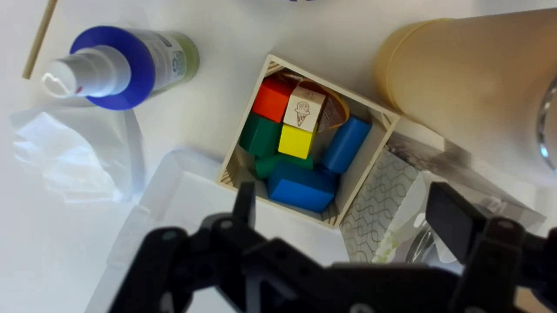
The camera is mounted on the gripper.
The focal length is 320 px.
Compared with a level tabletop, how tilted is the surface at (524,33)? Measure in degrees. 85
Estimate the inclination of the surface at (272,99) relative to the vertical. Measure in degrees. 75
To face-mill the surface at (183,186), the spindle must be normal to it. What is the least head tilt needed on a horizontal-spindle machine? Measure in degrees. 87
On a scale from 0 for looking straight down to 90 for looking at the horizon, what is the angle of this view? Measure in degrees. 20
